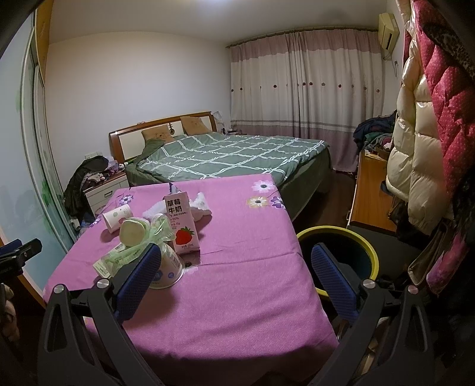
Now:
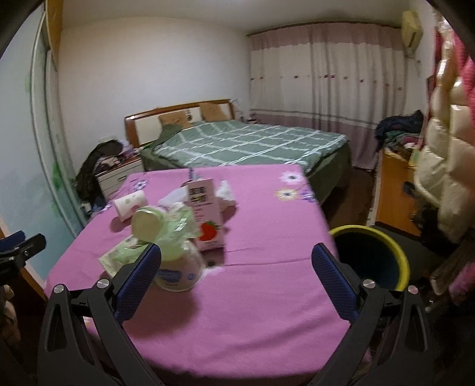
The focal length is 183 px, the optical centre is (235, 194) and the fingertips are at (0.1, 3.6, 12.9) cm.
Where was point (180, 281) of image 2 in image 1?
[161, 280]
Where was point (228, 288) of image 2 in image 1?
[203, 284]
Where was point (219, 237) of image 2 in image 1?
[193, 241]
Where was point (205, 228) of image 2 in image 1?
[180, 234]
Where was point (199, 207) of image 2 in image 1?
[175, 217]
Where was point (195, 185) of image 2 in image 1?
[171, 198]
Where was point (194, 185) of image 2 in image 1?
[170, 197]
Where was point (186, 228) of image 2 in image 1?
[163, 233]
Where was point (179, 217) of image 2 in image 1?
[158, 224]
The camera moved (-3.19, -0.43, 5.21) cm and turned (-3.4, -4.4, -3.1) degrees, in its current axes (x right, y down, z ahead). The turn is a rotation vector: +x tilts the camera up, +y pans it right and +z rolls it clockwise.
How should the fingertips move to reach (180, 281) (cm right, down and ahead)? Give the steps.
Same point in image 1: (161, 280)
Lens distortion: too large to triangulate
Estimated depth ≈ 24.3 cm
Right of the camera ≈ -8.3 cm
Down from the camera ≈ 13.1 cm
Offset = (right, down, depth) − fingertips = (-8.3, 13.1, 24.3) − (0.1, 3.6, 12.9) = (-8.4, 9.5, 11.4) cm
Would the fingertips close on that exact spot? no
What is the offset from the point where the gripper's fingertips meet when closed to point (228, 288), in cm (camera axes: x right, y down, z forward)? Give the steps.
Same point in image 1: (203, 284)
Lens distortion: noticeable, but triangulation still works here
Without the rotation = (203, 284) rotated by (3.4, 4.4, 3.1) degrees = (214, 269)
Parallax in y = 269 − 288 = -19 px
Pixels from centre = 269 − 194 = 75 px
Depth = (focal length × move down − pixels from centre × move ahead) / parallax = (183 × (-0.43) − 75 × 5.21) / (-19) = (-78.69 − 390.75) / (-19) = -469.44 / (-19) = 24.7 cm
Right of the camera ≈ -1.0 cm
Down from the camera ≈ 14.0 cm
Offset = (right, down, depth) − fingertips = (-1.0, 14.0, 24.7) − (0.1, 3.6, 12.9) = (-1.1, 10.4, 11.8) cm
Would the fingertips close on that exact spot? no
